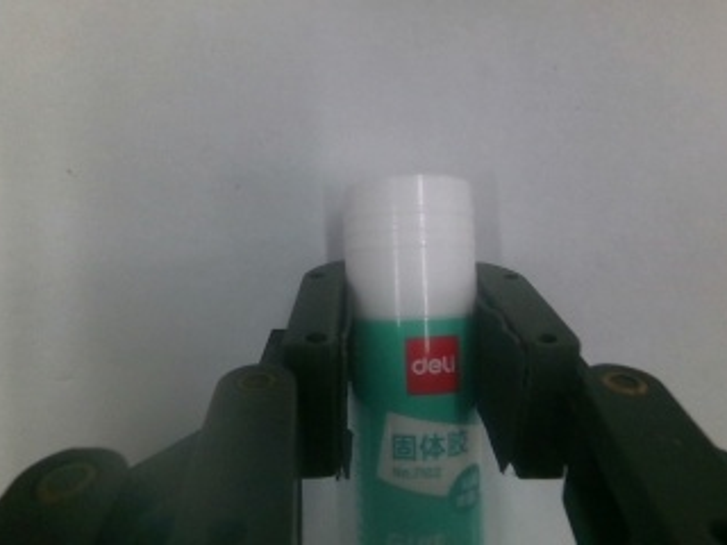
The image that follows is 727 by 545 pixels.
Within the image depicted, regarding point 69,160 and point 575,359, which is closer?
point 575,359

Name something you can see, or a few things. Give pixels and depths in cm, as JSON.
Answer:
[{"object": "white cap", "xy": [412, 253], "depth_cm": 8.2}]

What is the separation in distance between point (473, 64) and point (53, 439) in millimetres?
126

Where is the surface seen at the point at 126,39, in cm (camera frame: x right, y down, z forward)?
(-5.3, -5.2, 10.9)

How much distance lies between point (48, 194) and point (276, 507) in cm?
9.3

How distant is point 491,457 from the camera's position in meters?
0.113

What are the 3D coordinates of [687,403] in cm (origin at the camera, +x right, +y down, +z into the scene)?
(7.8, 3.1, 11.7)

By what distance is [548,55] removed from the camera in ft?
0.383

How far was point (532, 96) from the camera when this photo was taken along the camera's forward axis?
0.116 metres

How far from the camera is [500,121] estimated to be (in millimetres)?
115

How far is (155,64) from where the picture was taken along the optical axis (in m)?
0.110

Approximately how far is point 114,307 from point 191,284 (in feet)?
0.057

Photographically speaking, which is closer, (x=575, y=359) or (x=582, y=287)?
(x=575, y=359)

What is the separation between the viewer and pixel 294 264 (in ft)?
0.363

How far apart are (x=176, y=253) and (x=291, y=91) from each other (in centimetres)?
4.5

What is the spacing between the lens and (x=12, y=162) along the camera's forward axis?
0.107 meters

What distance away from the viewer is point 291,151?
0.111 m
